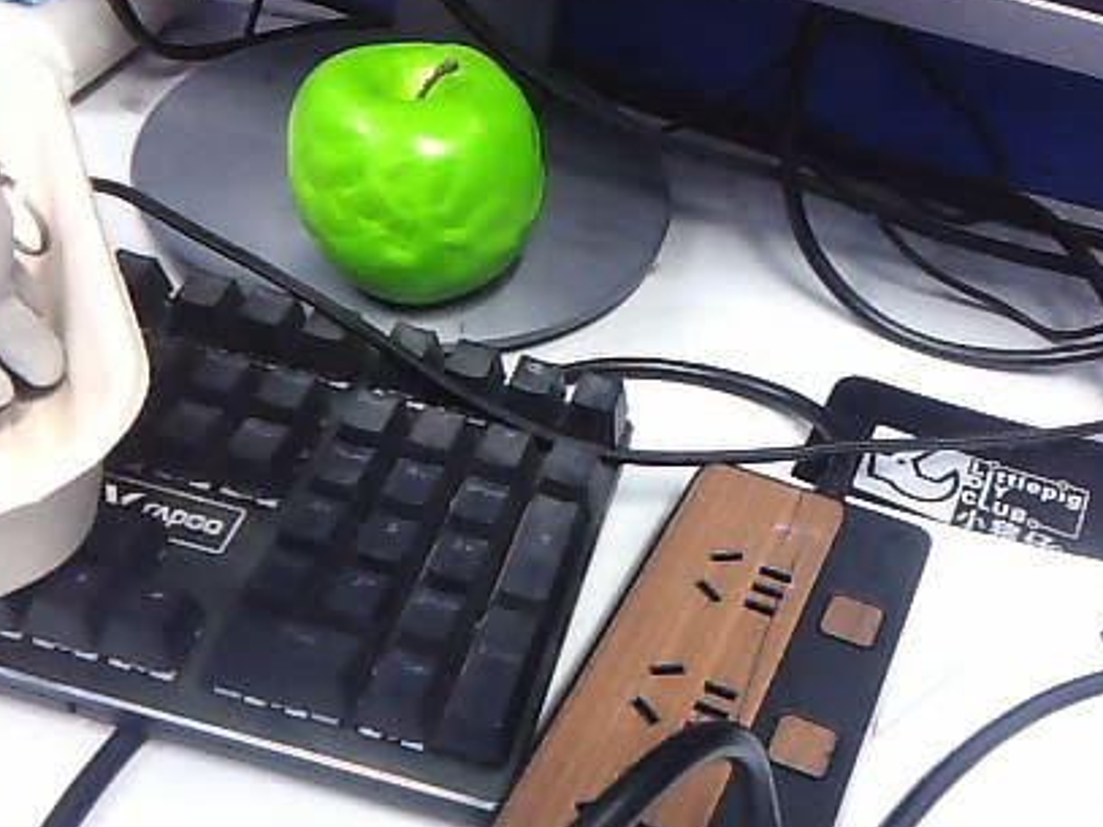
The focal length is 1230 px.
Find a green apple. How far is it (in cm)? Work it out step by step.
Position in the image: (415, 169)
Opposite edges: (415, 44), (415, 302)
Size in the image = 302 − 44 = 258 px
Physical size ≈ 8.0 cm
Distance from the camera = focal length × physical size / size in the image = 1230 × 8.0 / 258 = 38.1 cm
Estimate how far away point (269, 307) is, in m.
0.360
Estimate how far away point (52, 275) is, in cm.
32.8
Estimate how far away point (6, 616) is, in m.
0.289
